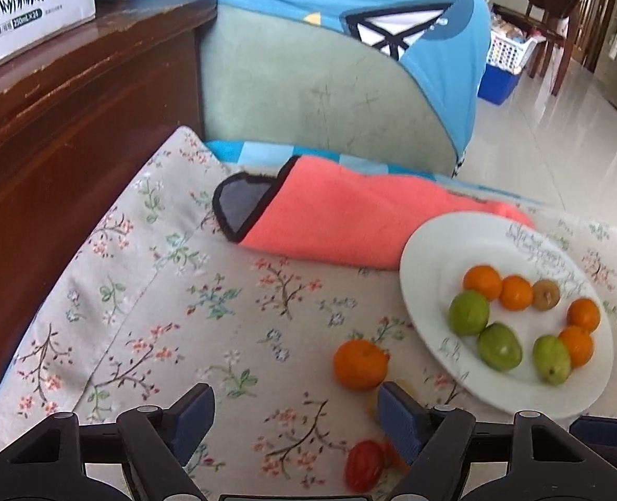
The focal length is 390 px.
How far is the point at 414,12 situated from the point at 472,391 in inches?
13.66

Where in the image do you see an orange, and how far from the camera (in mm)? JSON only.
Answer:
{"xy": [360, 364], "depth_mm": 221}

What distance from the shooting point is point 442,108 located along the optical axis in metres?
0.39

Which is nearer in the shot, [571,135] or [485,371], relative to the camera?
[485,371]

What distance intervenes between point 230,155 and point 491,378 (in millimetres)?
344

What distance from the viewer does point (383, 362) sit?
225mm

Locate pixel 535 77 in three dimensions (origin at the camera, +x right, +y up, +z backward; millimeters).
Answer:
(1607, 1285, -2240)

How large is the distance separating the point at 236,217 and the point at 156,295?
0.10 metres

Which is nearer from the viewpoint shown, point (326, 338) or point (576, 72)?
point (326, 338)

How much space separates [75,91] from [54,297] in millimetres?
140

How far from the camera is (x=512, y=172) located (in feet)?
3.74

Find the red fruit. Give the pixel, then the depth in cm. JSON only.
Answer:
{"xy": [365, 464], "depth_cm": 18.3}

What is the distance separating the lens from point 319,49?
0.38m

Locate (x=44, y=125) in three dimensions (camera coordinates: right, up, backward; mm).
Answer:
(-168, 87, -200)

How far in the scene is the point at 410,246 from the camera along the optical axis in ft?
1.01

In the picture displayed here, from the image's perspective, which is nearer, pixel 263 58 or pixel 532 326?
pixel 532 326

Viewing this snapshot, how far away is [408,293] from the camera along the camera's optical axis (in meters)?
0.27

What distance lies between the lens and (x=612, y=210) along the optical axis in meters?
1.11

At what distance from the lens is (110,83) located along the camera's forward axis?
0.26 metres
